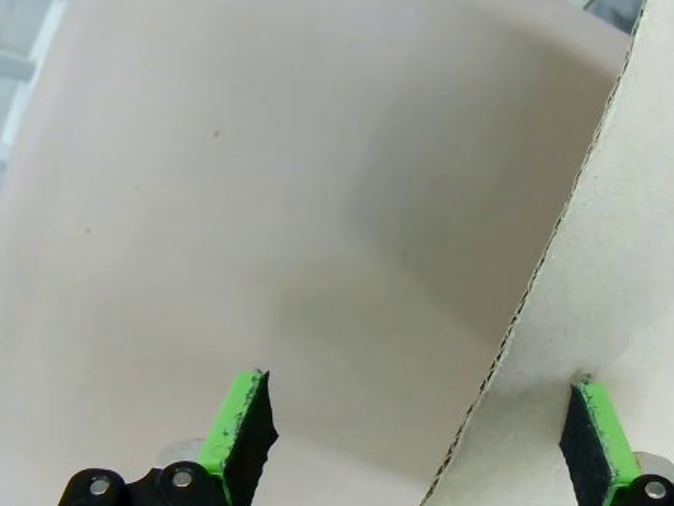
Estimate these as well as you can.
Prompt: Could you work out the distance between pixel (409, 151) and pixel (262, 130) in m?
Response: 0.077 meters

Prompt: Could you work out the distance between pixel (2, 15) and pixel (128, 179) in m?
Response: 1.357 meters

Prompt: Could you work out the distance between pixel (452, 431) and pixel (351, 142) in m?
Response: 0.167 meters

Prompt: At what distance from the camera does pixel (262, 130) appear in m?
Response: 0.280 meters

